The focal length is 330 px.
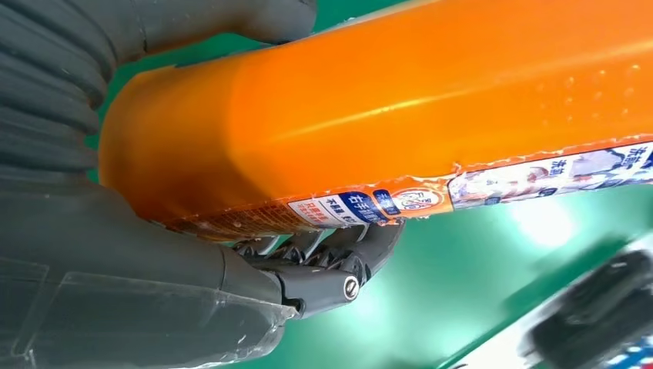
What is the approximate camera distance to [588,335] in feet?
2.258

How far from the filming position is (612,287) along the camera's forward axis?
59.8 cm

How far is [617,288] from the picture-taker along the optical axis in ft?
1.948
